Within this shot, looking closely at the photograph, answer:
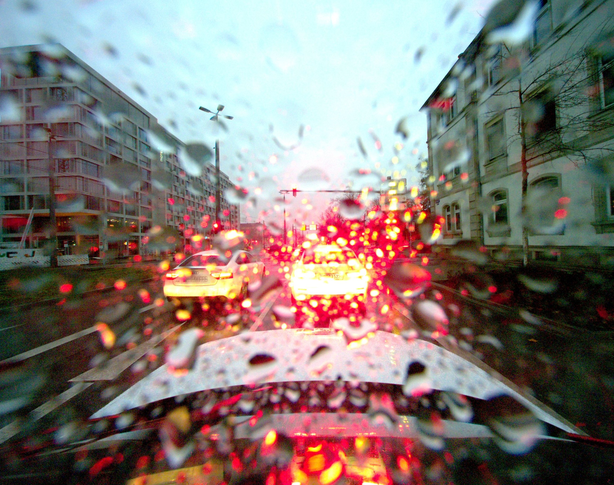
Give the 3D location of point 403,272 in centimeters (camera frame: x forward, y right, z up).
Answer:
(1060, 423, -144)

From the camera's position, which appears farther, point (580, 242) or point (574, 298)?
point (580, 242)

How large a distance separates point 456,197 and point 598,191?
25.0ft

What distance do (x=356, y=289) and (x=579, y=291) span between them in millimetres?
4744

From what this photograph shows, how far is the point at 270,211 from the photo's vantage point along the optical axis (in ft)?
160

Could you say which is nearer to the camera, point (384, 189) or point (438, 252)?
point (384, 189)

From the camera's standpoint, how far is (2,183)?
44684mm

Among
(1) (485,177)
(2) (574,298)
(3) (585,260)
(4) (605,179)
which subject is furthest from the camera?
(1) (485,177)

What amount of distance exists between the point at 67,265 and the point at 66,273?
9900 millimetres

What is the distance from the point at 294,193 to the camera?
17.4 meters

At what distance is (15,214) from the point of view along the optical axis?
4024 centimetres

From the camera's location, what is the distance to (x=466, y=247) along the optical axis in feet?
47.2

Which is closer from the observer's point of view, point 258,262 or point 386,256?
point 386,256

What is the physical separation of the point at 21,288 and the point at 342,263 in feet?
43.0

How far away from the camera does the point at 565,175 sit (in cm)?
873

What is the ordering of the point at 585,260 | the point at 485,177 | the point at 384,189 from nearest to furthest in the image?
the point at 585,260, the point at 485,177, the point at 384,189

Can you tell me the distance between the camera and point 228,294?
5330 millimetres

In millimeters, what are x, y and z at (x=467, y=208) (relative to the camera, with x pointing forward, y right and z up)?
(14215, 9667, 1995)

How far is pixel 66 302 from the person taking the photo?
6.44 metres

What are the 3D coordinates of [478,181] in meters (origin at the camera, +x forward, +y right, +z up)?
(13.17, 9.60, 3.36)

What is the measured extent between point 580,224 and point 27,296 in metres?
18.7

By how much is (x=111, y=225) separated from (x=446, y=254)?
28.2 metres

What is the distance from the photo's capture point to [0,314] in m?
5.19
